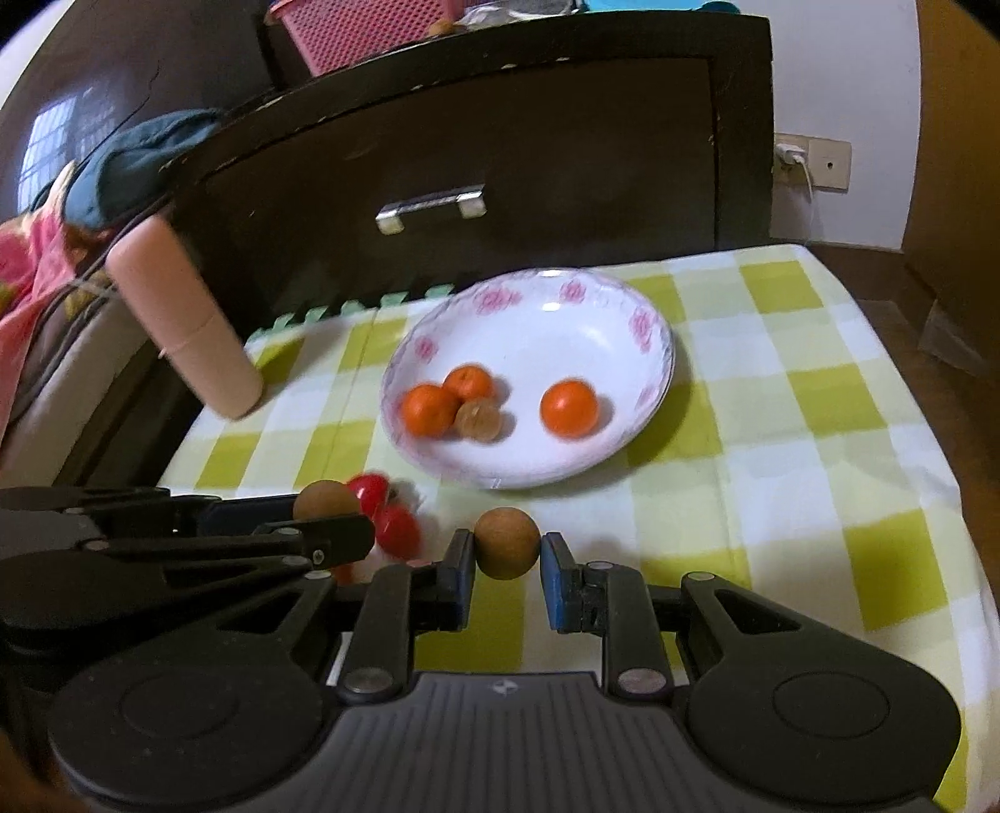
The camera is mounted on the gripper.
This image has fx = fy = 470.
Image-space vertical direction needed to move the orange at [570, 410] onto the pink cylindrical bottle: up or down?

up

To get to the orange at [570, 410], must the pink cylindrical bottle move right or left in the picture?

right

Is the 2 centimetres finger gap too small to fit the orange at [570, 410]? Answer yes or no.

yes

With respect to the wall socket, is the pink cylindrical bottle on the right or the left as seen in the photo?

left

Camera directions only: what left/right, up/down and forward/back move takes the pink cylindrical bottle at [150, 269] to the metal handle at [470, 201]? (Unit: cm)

right by 21.9, up by 5.9, forward by 7.7

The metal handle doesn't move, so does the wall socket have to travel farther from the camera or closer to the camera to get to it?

closer

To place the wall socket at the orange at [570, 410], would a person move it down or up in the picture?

down

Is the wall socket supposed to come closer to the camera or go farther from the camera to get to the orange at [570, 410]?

closer

